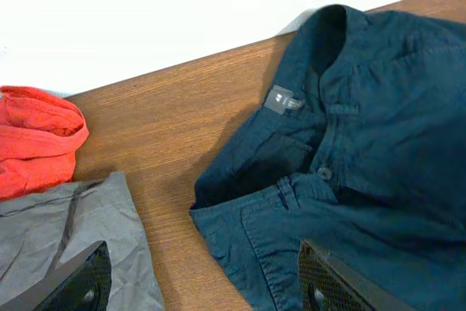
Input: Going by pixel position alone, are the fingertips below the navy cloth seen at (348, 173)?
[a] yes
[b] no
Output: a
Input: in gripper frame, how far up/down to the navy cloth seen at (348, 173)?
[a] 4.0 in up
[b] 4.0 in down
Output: b
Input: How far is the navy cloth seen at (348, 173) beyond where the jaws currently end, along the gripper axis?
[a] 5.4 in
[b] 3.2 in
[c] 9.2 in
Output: c
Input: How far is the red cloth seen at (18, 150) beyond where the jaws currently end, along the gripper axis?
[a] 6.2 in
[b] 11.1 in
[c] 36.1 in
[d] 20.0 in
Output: b
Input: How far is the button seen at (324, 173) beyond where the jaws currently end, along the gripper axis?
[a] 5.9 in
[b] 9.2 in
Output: b
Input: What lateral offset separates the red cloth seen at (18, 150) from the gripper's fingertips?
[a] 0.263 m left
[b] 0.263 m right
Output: a
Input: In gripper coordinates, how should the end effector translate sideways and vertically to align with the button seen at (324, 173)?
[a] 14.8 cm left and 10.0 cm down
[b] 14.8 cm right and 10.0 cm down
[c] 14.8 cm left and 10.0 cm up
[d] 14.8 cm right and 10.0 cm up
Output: b
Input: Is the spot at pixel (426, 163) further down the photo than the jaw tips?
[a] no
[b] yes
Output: a
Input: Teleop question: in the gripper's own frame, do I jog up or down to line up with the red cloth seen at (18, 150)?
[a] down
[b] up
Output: a
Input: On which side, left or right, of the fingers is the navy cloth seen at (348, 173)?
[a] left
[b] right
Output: b
